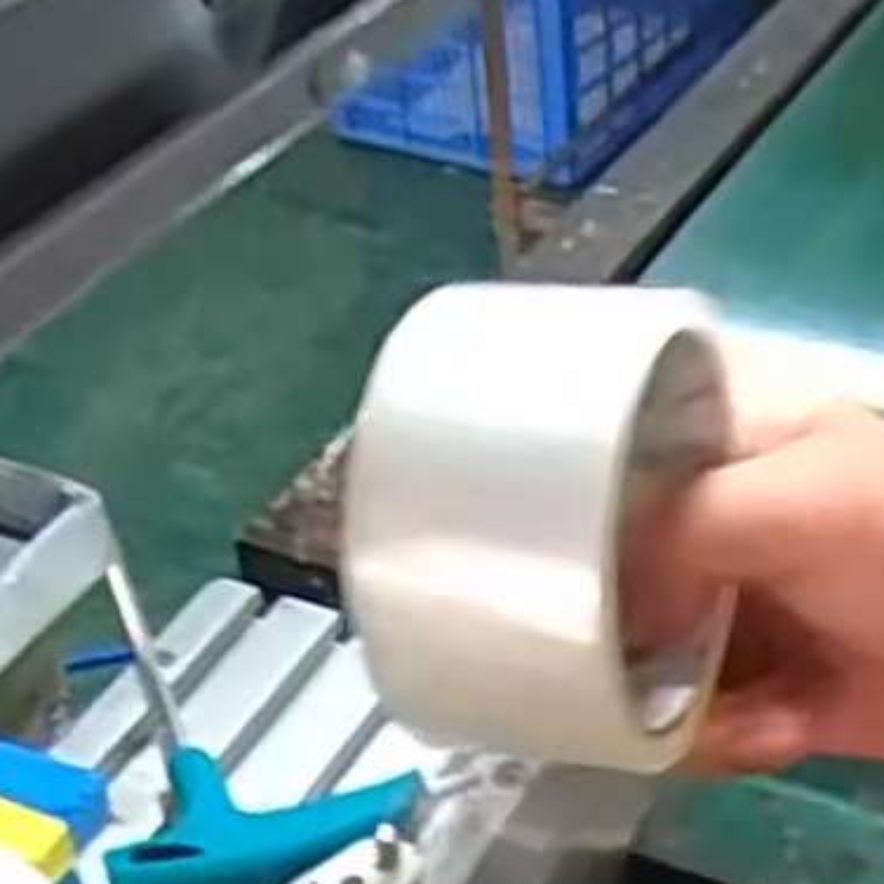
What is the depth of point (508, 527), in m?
0.300
